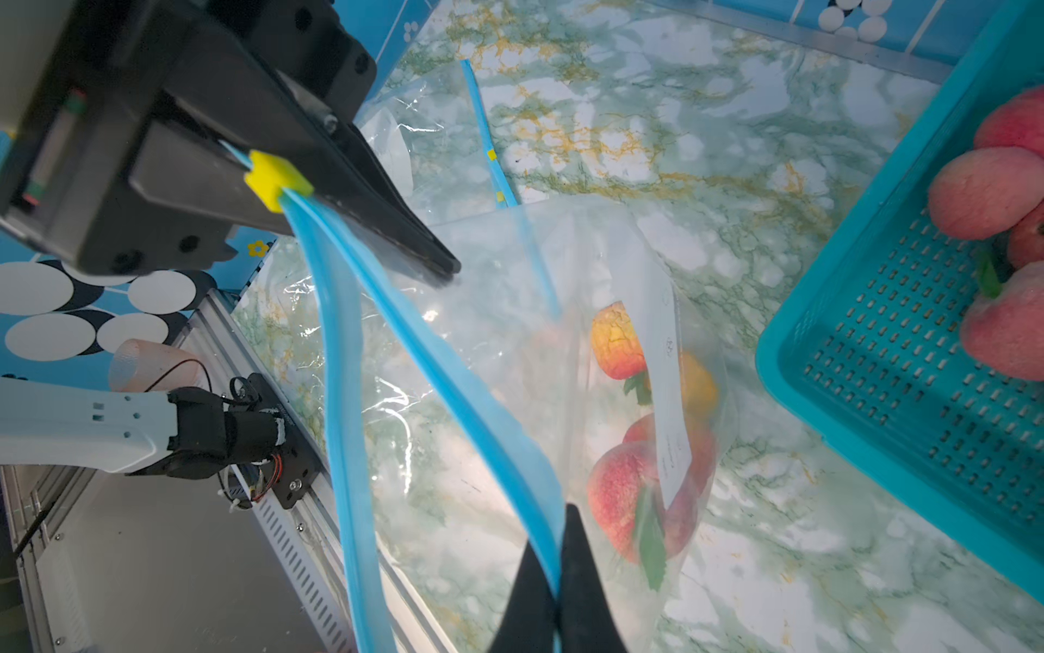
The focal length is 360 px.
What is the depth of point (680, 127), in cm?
42.3
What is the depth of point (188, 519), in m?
0.51
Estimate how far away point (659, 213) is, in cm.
40.6
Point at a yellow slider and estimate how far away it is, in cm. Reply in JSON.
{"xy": [276, 178], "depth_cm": 9.9}
